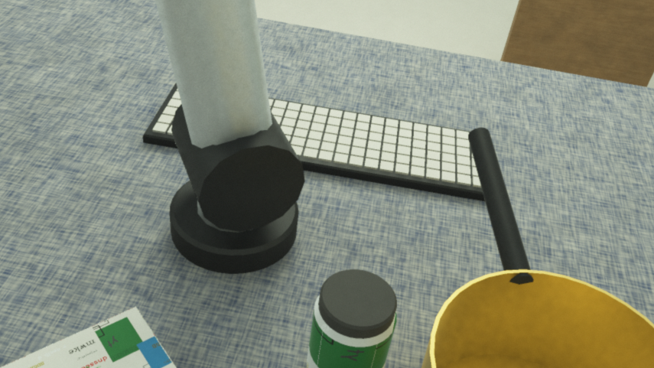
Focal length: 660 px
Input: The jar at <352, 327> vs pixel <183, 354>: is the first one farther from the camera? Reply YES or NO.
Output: NO
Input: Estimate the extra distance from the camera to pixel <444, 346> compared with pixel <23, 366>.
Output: about 8.1 centimetres
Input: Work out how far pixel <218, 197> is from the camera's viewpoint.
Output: about 60.6 centimetres
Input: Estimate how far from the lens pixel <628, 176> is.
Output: about 87.5 centimetres
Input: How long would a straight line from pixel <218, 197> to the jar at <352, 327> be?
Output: about 18.1 centimetres
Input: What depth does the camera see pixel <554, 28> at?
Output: about 220.3 centimetres
